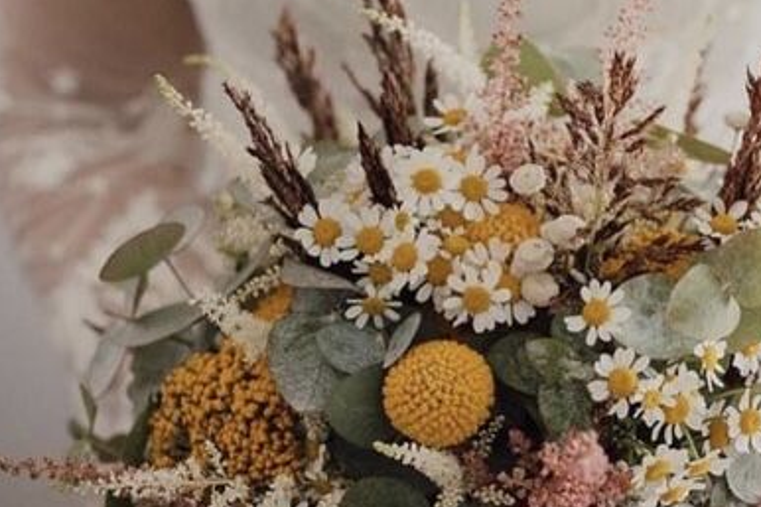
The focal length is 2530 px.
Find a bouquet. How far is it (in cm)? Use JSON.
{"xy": [495, 429], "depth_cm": 86.6}
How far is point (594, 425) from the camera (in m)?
0.855
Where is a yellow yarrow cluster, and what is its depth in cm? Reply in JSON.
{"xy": [225, 417], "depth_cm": 88.4}
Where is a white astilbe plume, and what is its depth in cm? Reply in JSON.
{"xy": [215, 137], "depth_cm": 90.0}
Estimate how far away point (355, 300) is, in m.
0.872
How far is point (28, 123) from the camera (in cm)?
124.6
